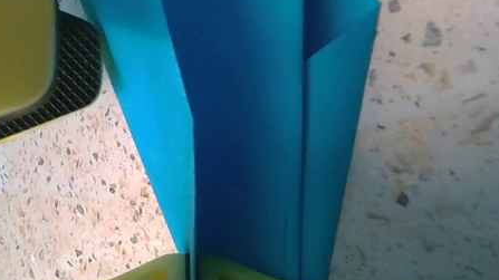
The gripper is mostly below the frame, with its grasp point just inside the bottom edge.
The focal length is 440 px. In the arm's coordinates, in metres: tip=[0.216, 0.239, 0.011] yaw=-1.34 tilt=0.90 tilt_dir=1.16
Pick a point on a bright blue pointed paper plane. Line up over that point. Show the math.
Bright blue pointed paper plane: at (236, 19)
Where the gripper would land: (216, 270)
Error right in the picture ≈ 0.016 m
Error up in the picture ≈ 0.052 m
Picture right, in the arm's axes = (cos(yaw), sin(yaw)) = (cos(-1.34), sin(-1.34)) = (0.229, -0.973)
Picture up, in the arm's axes = (-sin(yaw), cos(yaw)) = (0.973, 0.229)
Move = error right × picture right + error up × picture up = 0.016 × (0.229, -0.973) + 0.052 × (0.973, 0.229) = (0.054, -0.004) m
Goal = tip + move = (0.216, 0.239) + (0.054, -0.004) = (0.270, 0.235) m
Length of the move = √(0.054² + (-0.004)²) = 0.054 m
Lined up before the move (within 0.02 m)? 0.054 ≥ 0.02, so no
